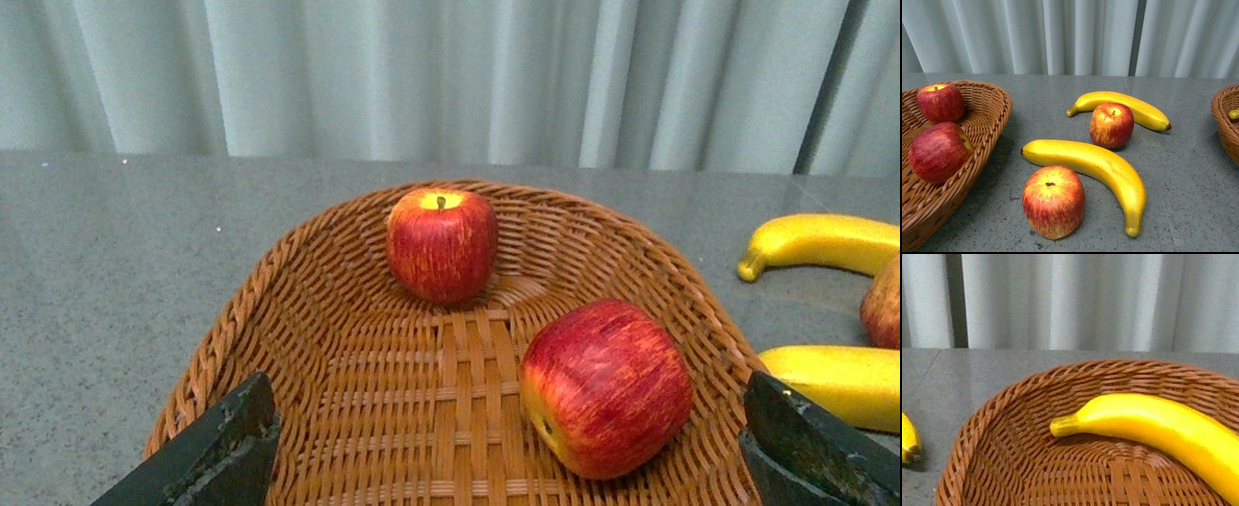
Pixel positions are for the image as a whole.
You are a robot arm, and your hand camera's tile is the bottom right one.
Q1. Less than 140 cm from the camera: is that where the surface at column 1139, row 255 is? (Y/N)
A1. Y

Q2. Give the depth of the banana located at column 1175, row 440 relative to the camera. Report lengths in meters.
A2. 0.361 m

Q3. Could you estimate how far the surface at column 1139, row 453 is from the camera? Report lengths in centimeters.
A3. 38.7 cm

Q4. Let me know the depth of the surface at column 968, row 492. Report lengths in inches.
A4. 10.4 in

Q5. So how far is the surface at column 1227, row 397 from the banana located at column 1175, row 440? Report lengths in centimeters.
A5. 6.4 cm

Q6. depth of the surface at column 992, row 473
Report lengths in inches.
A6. 12.2 in

